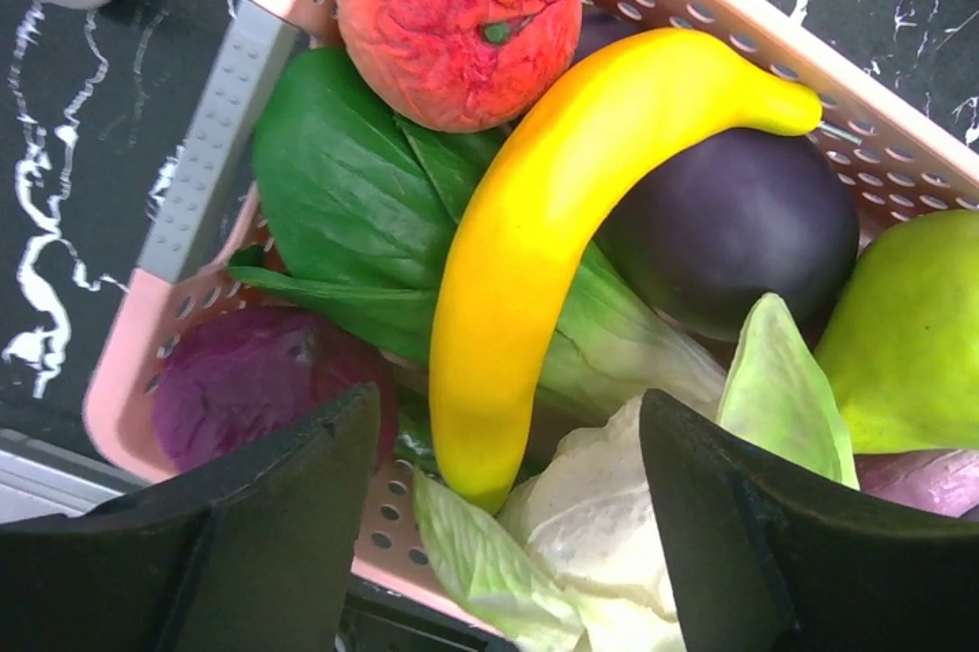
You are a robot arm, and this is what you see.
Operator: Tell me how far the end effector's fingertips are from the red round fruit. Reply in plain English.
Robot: I'd put it at 8.4 cm.
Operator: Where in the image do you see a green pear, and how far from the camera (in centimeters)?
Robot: x=963, y=332, 15.3 cm
